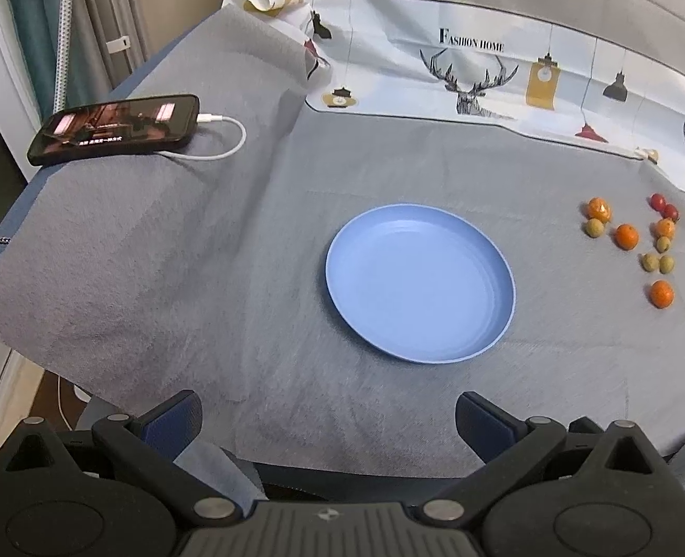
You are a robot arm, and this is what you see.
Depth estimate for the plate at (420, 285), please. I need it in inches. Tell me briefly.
The plate at (420, 285) sits about 15.7 inches away.

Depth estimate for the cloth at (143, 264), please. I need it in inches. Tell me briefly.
The cloth at (143, 264) sits about 9.9 inches away.

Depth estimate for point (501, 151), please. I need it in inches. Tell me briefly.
Point (501, 151) sits about 22.0 inches away.

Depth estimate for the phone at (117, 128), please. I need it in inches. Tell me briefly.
The phone at (117, 128) sits about 11.1 inches away.

